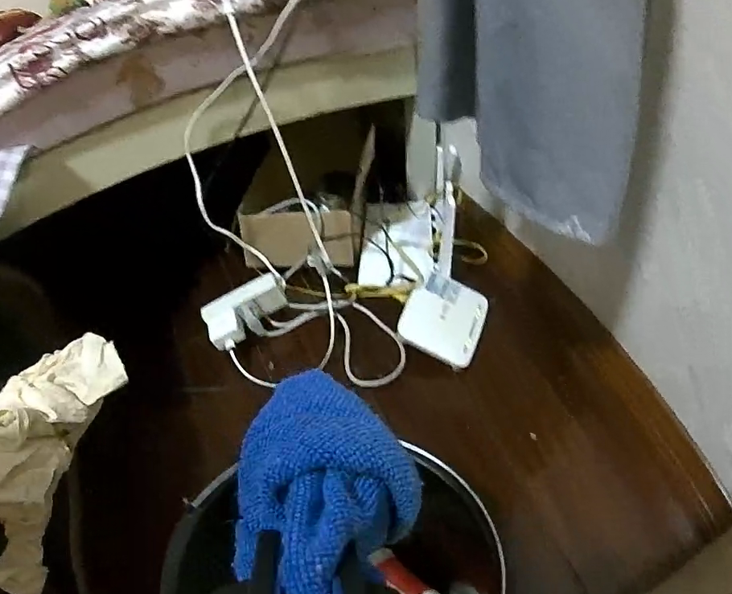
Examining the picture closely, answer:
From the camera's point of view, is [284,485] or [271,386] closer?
[284,485]

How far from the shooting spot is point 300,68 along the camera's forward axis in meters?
0.691

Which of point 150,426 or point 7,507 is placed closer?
point 7,507

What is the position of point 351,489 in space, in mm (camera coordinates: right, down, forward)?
(-3, 43, 104)

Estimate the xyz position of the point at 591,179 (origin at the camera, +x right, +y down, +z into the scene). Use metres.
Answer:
(0.188, -0.106, 0.377)

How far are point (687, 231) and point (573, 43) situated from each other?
10.48 inches

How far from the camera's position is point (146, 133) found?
644mm

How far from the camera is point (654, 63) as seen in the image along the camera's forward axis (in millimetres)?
421

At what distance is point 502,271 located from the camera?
83.5cm

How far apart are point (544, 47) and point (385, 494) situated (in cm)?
37.4

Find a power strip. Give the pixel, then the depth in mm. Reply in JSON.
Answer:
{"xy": [248, 302], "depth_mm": 749}

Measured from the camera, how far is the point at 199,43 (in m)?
0.587

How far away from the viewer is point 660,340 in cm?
55.5

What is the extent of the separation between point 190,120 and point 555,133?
1.672ft

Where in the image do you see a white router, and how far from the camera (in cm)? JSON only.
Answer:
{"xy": [444, 326], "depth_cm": 71.7}

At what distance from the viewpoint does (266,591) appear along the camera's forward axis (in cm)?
7.8

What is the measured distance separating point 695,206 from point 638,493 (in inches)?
14.56

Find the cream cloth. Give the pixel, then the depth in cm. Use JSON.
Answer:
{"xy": [30, 427], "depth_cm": 14.8}

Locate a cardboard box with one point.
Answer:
(295, 226)

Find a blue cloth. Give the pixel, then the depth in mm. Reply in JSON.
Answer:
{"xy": [323, 475], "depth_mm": 105}

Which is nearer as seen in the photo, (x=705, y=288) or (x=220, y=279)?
(x=705, y=288)

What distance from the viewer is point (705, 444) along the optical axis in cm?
50.2
